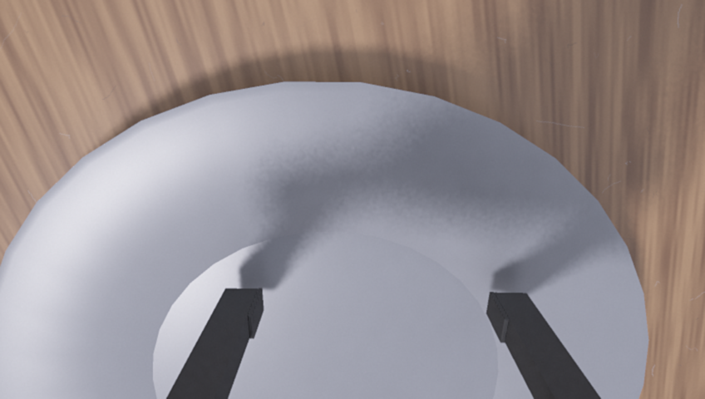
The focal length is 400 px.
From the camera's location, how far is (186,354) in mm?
171

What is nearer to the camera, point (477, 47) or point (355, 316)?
point (477, 47)

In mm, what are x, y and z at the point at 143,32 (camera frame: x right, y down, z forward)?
(-69, -55, 131)

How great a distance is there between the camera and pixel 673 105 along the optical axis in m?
0.146

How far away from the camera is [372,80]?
0.455ft

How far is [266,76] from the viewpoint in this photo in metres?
0.137

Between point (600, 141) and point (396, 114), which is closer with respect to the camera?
point (396, 114)

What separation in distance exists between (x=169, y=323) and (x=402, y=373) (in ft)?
0.341

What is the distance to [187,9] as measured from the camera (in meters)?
0.129

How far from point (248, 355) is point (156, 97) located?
0.111 metres

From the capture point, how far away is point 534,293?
0.523 ft

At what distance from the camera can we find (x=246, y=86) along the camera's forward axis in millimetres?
138

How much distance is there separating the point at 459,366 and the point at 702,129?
13.5 cm

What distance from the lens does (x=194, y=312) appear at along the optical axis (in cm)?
16.4

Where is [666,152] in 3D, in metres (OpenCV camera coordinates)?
(0.120, -0.018, 0.152)

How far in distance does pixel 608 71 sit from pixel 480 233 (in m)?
0.073
